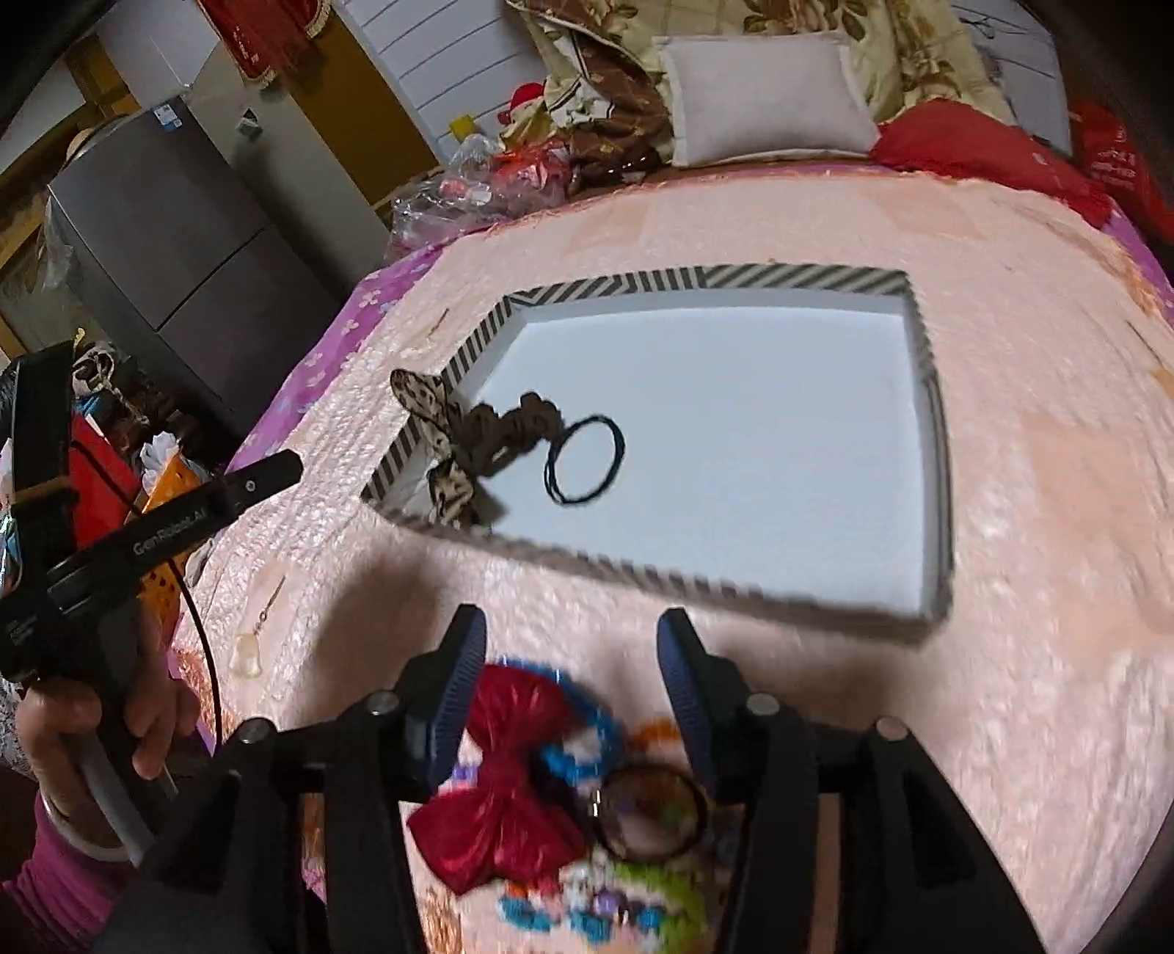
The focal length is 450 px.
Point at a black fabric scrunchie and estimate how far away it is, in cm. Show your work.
Position in the image: (560, 439)
Edge pixels: (544, 481), (623, 441)
Size in pixels = √((623 - 544)² + (481 - 441)²) = 89 px
Real size ≈ 5.2 cm
Distance from the camera = focal length × real size / size in pixels = 450 × 5.2 / 89 = 26.3 cm
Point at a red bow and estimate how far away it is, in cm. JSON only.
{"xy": [483, 833], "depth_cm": 14.0}
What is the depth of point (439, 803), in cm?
15.4
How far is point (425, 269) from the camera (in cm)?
69.8
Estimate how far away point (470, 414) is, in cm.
29.6
